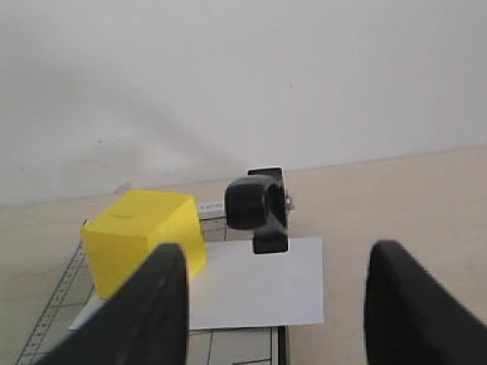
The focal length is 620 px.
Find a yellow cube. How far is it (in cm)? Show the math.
Location: (149, 218)
Endpoints: (85, 252), (199, 223)
Apparent span = sqrt((199 - 85)^2 + (252 - 223)^2) = 118 px
True span: about 8.4 cm
Distance from the camera = focal length * true span / apparent span = 620 * 8.4 / 118 = 44.1 cm
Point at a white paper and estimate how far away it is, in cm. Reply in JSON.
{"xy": [244, 290], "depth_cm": 45.6}
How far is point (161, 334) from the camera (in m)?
0.09
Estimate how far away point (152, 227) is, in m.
0.44
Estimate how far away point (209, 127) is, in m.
0.69
